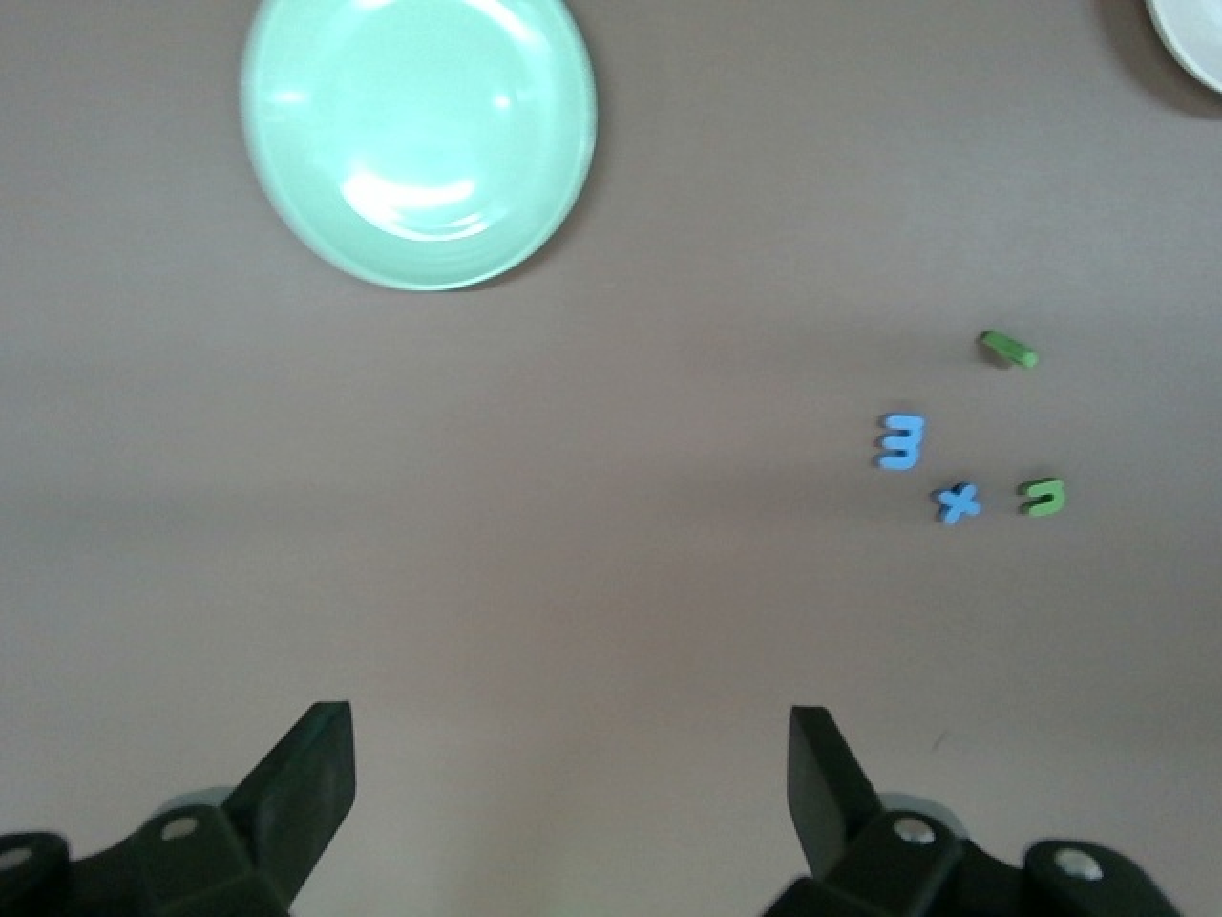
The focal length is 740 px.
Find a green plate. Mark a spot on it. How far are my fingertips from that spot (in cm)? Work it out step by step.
Where the fingertips would meet: pixel (570, 746), depth ≈ 16.4 cm
Green plate: pixel (422, 128), depth ≈ 44.8 cm
Ahead = object depth − fingertip depth = 44.8 − 16.4 = 28.4 cm
Right of the fingertips ≈ -10.8 cm
Down from the fingertips ≈ -26.8 cm
Distance = √(ahead² + right² + down²) = √(28.4² + (-10.8)² + (-26.8)²) = 40.5 cm
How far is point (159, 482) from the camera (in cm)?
50.3
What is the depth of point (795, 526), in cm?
51.4
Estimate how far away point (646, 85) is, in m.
0.446
